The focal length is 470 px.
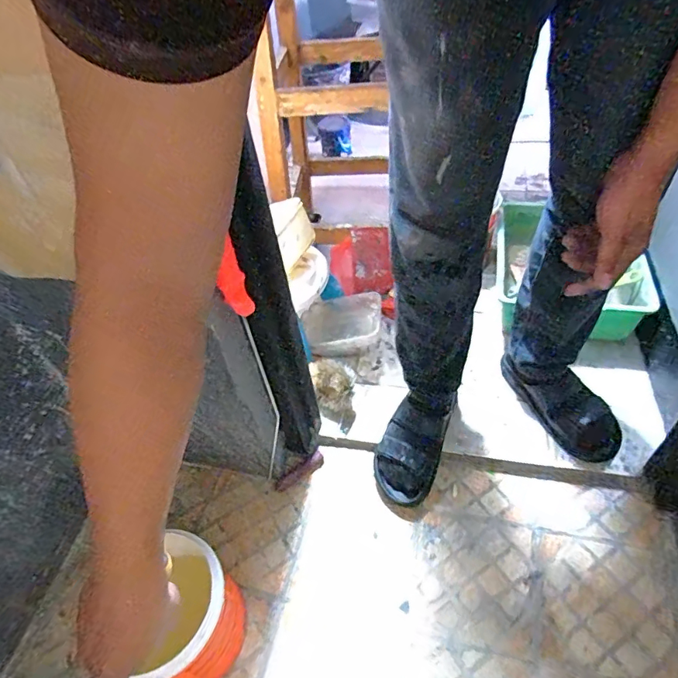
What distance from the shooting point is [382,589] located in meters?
0.806

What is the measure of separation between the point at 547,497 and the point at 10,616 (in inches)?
37.20

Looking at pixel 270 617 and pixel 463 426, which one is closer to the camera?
pixel 270 617

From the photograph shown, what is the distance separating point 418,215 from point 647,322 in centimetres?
71.0

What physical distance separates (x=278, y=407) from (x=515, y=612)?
1.671 ft

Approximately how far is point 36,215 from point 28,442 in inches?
15.95

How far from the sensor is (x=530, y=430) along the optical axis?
948 mm

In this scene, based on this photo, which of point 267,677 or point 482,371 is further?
point 482,371

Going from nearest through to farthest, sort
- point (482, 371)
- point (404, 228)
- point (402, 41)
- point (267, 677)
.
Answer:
point (402, 41)
point (404, 228)
point (267, 677)
point (482, 371)

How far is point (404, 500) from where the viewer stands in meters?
0.868

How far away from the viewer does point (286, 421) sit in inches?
33.37

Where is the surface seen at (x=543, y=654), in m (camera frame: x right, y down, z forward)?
(0.313, 0.482, 0.713)

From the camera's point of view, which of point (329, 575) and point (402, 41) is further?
point (329, 575)

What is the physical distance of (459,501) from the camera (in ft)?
2.886

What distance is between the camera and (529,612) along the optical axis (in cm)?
75.3

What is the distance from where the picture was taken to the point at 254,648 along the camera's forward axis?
0.760 meters

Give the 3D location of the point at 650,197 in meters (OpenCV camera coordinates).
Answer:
(0.329, -0.149, 0.497)

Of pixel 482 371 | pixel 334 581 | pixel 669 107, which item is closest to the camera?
pixel 669 107

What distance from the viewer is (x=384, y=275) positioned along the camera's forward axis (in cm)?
119.7

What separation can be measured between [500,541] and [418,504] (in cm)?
15.5

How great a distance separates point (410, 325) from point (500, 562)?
43.6cm

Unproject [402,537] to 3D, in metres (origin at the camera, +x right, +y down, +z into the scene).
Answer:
(0.117, 0.363, 0.858)

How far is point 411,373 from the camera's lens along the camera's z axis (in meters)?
0.856
